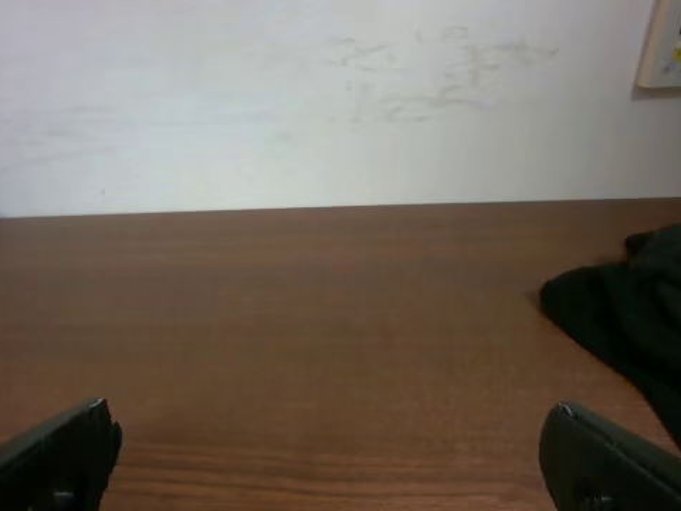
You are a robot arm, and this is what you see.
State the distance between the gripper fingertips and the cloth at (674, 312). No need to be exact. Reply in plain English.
It's 38 centimetres.

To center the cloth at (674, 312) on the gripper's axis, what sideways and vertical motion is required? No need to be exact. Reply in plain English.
It's 27 centimetres right and 12 centimetres down in the gripper's frame.

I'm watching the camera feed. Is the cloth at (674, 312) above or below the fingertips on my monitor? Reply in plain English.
In the photo, the cloth at (674, 312) is above the fingertips.

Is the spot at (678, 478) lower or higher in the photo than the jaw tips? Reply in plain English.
In the photo, the spot at (678, 478) appears lower than the jaw tips.

